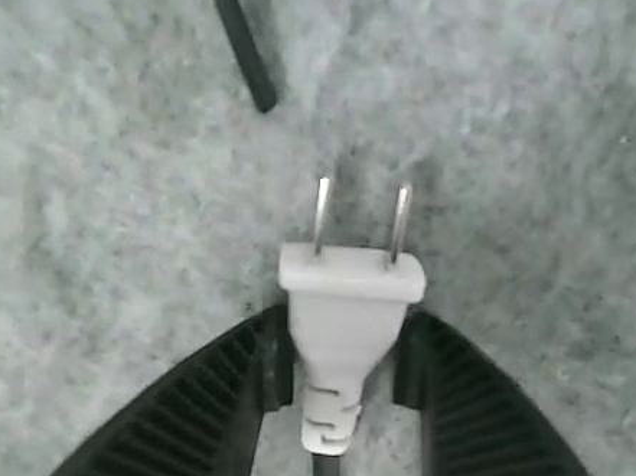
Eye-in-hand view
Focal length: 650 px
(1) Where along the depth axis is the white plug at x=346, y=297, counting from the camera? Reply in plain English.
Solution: The white plug at x=346, y=297 sits about 4.6 in away.
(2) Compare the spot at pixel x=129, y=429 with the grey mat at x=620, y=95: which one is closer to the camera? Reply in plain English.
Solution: The spot at pixel x=129, y=429 sits closer.
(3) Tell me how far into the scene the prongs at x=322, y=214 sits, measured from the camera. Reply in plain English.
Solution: The camera is 5.1 in from the prongs at x=322, y=214.
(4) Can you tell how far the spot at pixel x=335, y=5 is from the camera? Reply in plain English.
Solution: 4.7 in or so.
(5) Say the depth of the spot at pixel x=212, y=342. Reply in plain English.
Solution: 4.6 in.
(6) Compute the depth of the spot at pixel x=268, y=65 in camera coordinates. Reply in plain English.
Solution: The spot at pixel x=268, y=65 sits about 4.9 in away.
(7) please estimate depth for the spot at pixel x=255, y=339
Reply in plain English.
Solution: The spot at pixel x=255, y=339 sits about 4.7 in away.
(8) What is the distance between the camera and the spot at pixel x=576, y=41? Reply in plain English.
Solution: Roughly 4.9 in.
